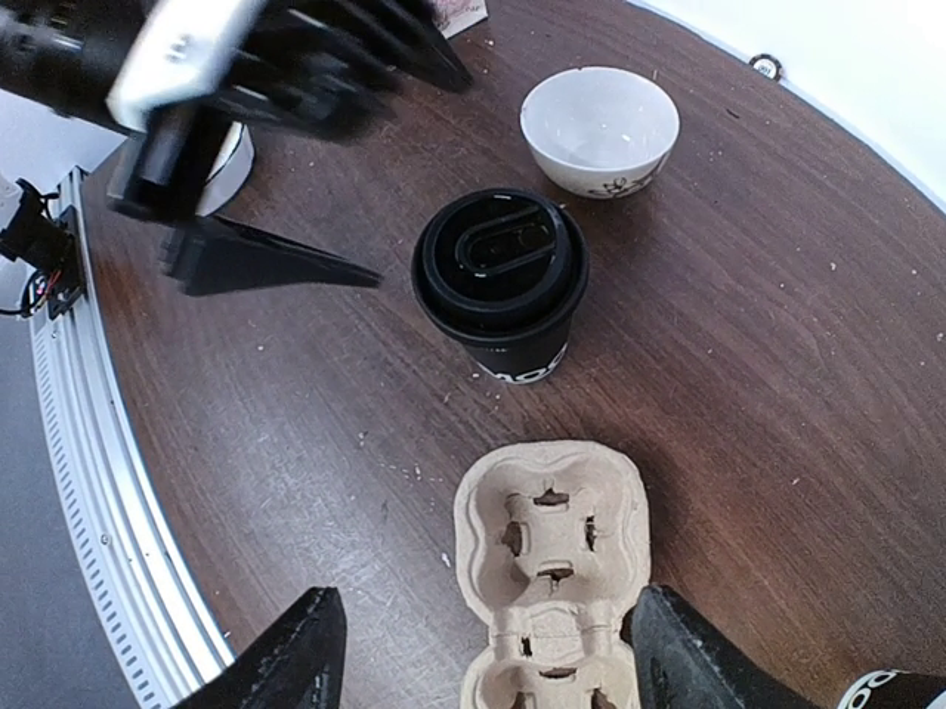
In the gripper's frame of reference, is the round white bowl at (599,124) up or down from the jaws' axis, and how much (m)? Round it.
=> 0.11 meters up
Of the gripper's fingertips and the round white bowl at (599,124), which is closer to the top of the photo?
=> the round white bowl at (599,124)
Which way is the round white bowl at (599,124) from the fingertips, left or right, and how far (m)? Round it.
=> 0.09 meters right
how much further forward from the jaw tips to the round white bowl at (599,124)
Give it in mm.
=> 357 millimeters
